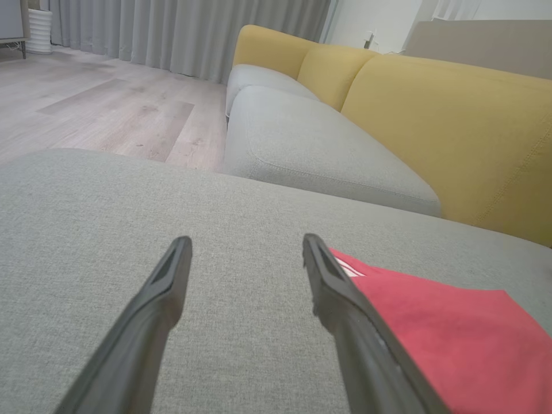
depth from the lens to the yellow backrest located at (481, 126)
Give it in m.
Depth: 0.8 m.

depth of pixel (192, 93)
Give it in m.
Depth: 2.6 m.

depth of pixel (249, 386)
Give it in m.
Depth: 0.2 m.

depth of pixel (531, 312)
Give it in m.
Depth: 0.3 m.

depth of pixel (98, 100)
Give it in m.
Depth: 1.7 m.

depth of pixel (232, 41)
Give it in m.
Depth: 3.3 m.

